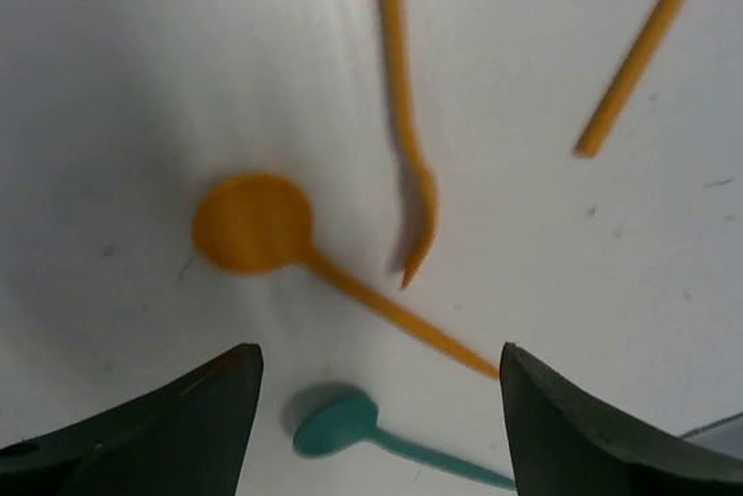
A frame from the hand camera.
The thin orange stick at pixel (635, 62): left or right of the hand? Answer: right
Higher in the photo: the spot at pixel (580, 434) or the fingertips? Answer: the fingertips
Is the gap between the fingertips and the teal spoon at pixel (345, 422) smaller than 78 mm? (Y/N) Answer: N
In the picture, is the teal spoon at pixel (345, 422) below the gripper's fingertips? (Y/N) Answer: Y
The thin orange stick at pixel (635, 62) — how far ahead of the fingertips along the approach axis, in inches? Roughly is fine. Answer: about 5 in
